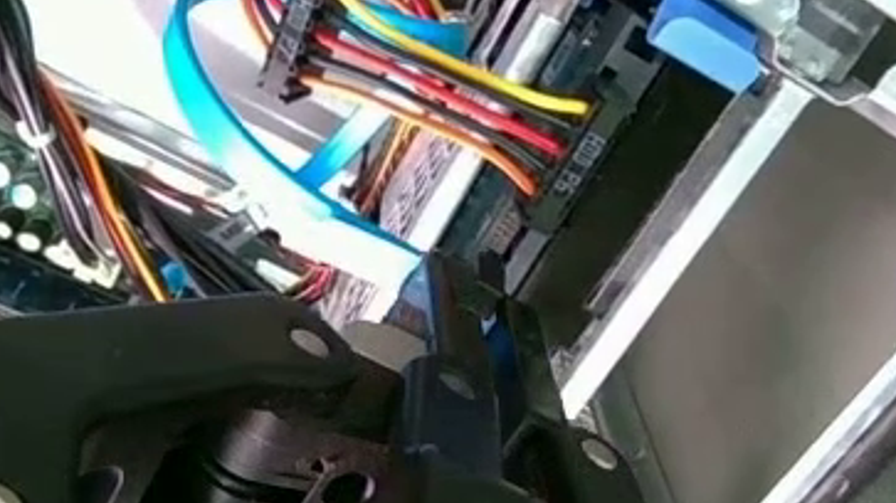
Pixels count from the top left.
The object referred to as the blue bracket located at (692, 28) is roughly 0.018 m long.
